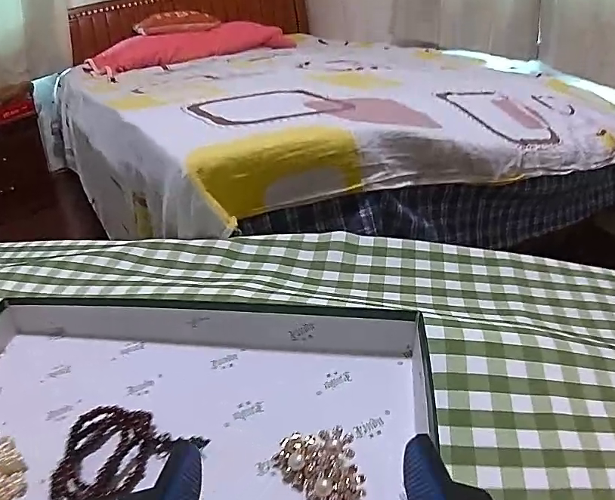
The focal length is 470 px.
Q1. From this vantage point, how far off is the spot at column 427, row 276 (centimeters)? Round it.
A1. 42 cm

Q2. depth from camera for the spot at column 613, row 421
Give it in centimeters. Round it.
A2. 24 cm

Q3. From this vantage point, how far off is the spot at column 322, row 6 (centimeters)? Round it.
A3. 248 cm

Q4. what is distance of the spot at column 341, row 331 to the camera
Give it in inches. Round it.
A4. 12 in

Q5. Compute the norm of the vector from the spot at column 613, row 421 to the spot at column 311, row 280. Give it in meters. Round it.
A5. 0.28 m

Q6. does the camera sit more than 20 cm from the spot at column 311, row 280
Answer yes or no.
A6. yes

